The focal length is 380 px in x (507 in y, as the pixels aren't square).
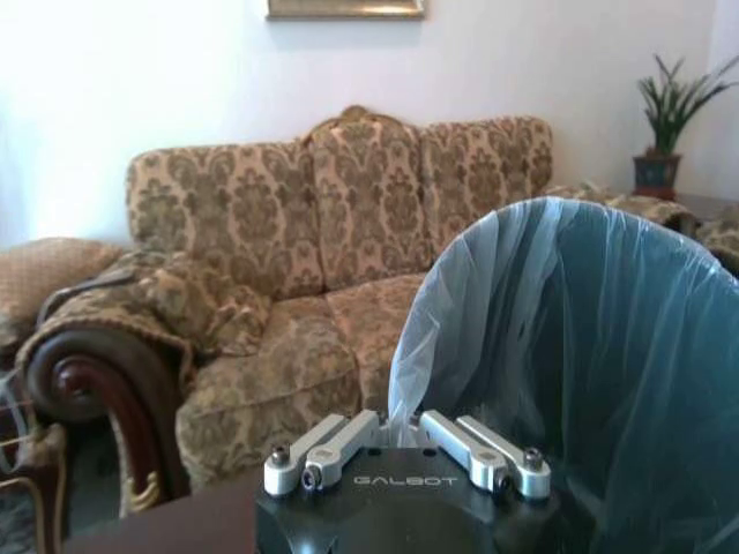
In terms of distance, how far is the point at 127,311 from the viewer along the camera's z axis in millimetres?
1053

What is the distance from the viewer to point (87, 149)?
163.8cm

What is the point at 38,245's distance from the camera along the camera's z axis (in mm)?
1426

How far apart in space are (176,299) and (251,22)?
1.105 meters

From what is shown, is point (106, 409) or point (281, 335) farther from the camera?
point (281, 335)

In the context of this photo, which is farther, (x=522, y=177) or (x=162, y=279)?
(x=522, y=177)

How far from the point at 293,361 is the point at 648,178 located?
244.0 cm

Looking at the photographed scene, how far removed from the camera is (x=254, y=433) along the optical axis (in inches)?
42.70

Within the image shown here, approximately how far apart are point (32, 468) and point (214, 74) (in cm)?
132.0

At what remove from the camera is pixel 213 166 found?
1.537 meters

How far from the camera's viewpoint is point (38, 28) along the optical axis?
4.986 feet

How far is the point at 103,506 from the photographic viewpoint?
120.5 cm

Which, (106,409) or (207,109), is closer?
(106,409)

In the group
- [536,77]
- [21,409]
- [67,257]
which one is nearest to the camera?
[21,409]

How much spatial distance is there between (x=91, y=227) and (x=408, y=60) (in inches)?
64.91

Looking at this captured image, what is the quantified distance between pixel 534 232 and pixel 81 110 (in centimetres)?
198.9

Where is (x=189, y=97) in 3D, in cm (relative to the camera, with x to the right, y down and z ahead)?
(-84.1, -62.6, 171.8)

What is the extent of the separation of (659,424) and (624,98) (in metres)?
2.807

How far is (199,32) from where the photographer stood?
1.683 m

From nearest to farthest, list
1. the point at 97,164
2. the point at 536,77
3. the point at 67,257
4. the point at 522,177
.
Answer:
1. the point at 67,257
2. the point at 97,164
3. the point at 522,177
4. the point at 536,77

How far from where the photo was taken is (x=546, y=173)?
197.7 centimetres

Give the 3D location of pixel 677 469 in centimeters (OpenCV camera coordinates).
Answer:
(20.1, 9.5, 24.5)

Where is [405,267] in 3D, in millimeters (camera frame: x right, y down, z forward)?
(156, -43, 1783)
